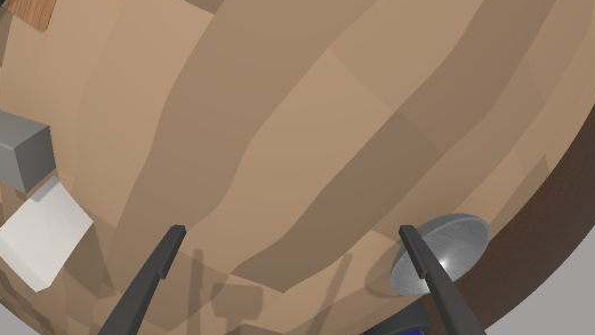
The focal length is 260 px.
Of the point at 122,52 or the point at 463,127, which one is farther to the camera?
the point at 463,127

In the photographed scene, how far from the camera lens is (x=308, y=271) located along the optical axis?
204mm

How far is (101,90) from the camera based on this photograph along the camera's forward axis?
12.1cm

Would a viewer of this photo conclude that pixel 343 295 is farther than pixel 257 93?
Yes

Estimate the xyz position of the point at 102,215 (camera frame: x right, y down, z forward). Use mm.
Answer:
(-157, 41, 167)

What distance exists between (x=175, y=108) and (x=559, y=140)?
0.320 meters

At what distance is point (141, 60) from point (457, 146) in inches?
7.98

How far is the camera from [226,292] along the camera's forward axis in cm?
21.6

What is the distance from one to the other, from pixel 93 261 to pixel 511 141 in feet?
1.291

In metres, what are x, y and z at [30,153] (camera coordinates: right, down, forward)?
(-0.180, -0.006, 0.109)

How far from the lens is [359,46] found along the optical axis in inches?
4.77

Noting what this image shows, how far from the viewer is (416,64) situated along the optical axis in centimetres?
12.7

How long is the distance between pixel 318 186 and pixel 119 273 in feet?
0.715

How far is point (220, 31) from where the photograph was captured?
4.46 inches

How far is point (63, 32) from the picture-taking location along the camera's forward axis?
9.8 cm

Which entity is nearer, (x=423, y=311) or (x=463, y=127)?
(x=463, y=127)

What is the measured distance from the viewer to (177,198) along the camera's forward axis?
0.528 ft
